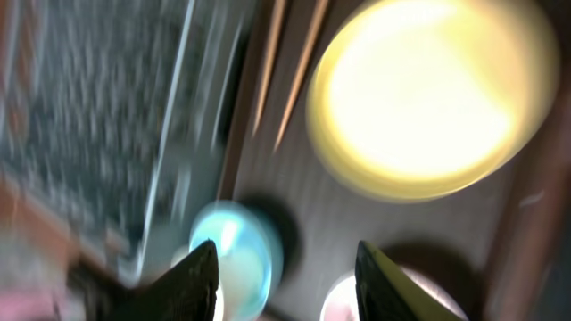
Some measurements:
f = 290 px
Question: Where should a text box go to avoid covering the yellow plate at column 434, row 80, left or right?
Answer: Left

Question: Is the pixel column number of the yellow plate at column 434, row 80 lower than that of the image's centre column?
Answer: No

